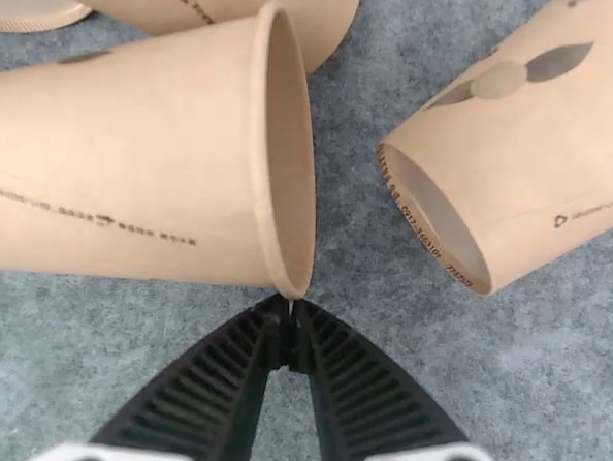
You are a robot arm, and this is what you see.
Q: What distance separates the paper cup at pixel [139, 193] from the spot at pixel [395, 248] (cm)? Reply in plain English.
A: approx 9.5 cm
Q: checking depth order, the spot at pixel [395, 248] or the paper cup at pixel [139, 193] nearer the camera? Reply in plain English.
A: The paper cup at pixel [139, 193] is closer.
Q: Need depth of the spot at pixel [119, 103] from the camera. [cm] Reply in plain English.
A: That's 9.2 cm.
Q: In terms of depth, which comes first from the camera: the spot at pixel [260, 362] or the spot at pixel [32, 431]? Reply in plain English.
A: The spot at pixel [260, 362] is closer to the camera.
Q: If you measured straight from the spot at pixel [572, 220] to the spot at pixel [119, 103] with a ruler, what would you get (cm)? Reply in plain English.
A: Approximately 10.5 cm.
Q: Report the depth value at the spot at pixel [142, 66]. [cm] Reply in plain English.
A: About 9.5 cm from the camera.
